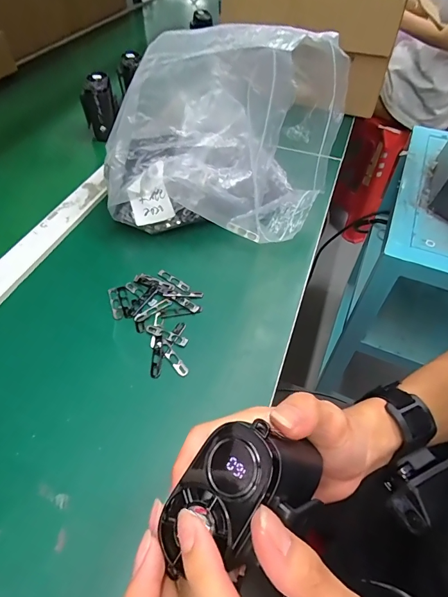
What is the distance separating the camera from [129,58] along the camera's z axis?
24.91 inches

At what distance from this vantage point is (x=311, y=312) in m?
1.35

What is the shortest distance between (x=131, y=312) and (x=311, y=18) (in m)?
0.67

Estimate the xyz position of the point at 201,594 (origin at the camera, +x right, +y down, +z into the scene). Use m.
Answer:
(-0.008, 0.109, 0.134)

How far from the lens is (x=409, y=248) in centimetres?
60.3

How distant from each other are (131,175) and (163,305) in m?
0.15

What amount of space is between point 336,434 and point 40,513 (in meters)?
0.22

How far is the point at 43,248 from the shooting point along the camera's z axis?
438mm

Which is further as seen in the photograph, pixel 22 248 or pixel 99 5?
pixel 99 5

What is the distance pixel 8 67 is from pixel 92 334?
731 mm

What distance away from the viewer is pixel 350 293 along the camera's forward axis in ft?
4.04

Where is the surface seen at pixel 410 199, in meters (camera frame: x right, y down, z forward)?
(0.357, -0.189, 0.698)

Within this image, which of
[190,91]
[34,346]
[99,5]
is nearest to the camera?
[34,346]

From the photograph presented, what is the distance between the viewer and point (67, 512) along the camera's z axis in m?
0.27

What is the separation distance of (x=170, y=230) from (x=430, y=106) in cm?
122.9

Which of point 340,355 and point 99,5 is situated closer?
point 340,355

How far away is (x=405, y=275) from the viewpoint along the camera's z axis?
1.995ft

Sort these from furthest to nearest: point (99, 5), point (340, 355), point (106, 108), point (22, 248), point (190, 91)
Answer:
1. point (99, 5)
2. point (340, 355)
3. point (106, 108)
4. point (190, 91)
5. point (22, 248)

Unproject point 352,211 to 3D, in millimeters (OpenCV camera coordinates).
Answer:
(548, -372, 1561)

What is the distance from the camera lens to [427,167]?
765 millimetres

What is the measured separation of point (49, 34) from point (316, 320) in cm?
117.9

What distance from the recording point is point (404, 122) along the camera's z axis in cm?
128.8

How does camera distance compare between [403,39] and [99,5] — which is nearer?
[99,5]
